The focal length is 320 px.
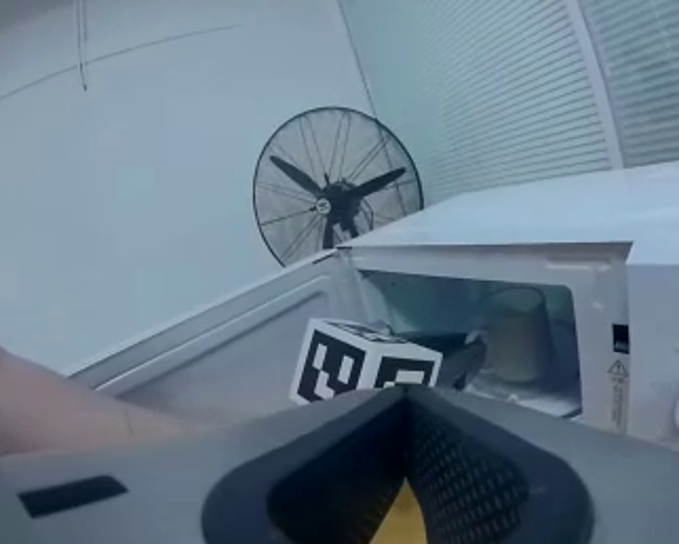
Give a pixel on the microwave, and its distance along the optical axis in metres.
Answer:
[656, 260], 0.101 metres

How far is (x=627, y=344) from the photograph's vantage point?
5.84 inches

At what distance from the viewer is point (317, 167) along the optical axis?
129.2cm

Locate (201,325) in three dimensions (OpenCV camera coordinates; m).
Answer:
(-0.141, 0.056, 0.327)

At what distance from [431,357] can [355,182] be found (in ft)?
3.744

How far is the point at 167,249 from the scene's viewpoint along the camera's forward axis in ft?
4.899

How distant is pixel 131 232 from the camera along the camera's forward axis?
4.743 ft

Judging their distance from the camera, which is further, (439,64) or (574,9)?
(439,64)

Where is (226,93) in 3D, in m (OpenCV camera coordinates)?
(-0.599, -0.871, 1.457)

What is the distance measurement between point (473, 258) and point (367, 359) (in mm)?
113

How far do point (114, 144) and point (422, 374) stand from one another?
5.798ft

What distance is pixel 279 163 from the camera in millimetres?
1315

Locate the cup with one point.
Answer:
(513, 338)

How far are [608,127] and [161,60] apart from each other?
6.257 feet

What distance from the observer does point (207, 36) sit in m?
1.393

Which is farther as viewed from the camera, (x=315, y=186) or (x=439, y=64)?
(x=315, y=186)

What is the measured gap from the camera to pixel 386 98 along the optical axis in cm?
129.6

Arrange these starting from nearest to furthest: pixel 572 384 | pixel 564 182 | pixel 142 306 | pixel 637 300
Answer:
1. pixel 637 300
2. pixel 572 384
3. pixel 564 182
4. pixel 142 306

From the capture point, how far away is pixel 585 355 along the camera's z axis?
0.591 feet
